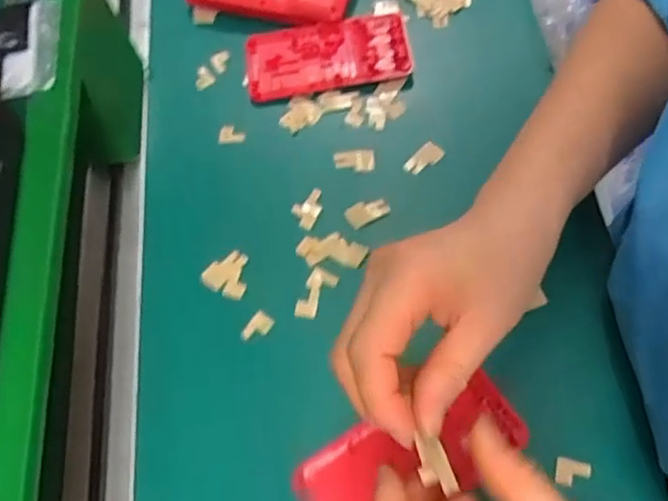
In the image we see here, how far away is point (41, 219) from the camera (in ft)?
1.24

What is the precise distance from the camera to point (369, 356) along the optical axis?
249 millimetres

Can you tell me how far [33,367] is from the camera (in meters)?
0.38

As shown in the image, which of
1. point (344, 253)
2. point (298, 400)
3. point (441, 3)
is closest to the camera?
point (344, 253)

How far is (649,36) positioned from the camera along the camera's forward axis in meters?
0.34

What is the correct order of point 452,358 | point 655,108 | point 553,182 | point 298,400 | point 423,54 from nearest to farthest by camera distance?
1. point 452,358
2. point 553,182
3. point 655,108
4. point 298,400
5. point 423,54

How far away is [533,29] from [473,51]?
0.270 ft

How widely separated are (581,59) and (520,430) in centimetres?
20.8

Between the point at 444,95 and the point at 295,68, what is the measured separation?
0.36 meters

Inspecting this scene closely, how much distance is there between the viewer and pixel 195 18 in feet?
1.70

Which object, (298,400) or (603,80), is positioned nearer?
(603,80)

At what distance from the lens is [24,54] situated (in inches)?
14.83

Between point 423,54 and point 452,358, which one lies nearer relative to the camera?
point 452,358

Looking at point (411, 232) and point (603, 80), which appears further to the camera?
point (411, 232)

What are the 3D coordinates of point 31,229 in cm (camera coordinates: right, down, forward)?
(-16.6, -1.2, 37.7)

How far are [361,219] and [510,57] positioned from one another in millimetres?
485

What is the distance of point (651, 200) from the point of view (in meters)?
0.30

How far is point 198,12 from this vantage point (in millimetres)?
516

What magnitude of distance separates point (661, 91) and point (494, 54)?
49.3cm

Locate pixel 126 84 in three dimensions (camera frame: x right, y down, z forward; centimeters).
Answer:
(-14.7, -12.0, 47.9)

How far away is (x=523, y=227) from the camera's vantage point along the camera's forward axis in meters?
0.29

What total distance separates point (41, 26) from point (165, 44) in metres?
0.14

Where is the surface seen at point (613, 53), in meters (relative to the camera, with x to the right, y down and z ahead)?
(0.153, -0.108, 0.347)
